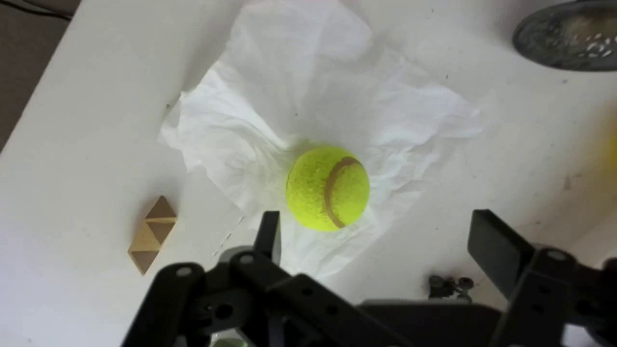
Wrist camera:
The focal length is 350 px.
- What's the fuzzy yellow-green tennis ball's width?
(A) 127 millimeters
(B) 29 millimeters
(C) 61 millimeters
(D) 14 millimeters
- (C) 61 millimeters
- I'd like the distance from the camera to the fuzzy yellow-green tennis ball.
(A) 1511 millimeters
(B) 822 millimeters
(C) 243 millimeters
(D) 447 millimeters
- (C) 243 millimeters
